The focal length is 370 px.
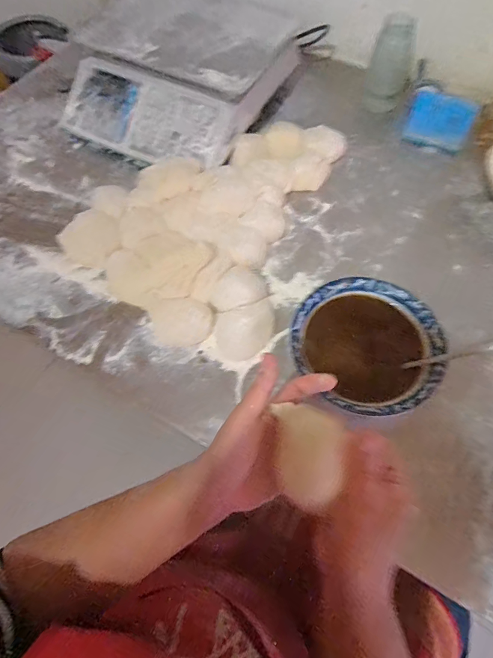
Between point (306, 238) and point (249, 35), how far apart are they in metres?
0.392

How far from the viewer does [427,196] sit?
1.967ft

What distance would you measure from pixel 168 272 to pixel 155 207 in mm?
122

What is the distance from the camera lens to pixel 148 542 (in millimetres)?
298

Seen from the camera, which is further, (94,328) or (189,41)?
(189,41)

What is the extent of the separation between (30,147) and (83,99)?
130mm

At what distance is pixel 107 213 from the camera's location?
1.861 feet

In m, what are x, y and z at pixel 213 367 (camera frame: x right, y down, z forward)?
(-0.044, 0.050, 0.487)

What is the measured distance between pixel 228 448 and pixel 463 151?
664 millimetres

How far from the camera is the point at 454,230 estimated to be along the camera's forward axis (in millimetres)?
572

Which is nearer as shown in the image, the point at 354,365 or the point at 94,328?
the point at 354,365

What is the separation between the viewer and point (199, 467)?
11.94 inches

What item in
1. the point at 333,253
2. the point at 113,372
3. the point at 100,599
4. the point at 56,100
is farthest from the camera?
the point at 56,100

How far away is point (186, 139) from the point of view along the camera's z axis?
2.018 ft

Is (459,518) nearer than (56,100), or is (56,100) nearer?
(459,518)

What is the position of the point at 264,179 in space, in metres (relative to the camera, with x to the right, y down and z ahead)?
(0.028, -0.238, 0.595)

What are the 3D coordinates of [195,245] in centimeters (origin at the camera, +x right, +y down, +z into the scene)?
(-7.3, -11.9, 53.0)

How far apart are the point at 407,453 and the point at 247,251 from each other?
1.102 feet

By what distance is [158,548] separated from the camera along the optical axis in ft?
0.986

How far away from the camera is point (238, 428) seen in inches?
11.55

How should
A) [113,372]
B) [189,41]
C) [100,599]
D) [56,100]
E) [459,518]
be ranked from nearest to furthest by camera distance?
[100,599] < [459,518] < [113,372] < [189,41] < [56,100]

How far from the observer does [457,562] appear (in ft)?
1.254

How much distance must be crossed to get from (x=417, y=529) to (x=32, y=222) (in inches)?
27.25
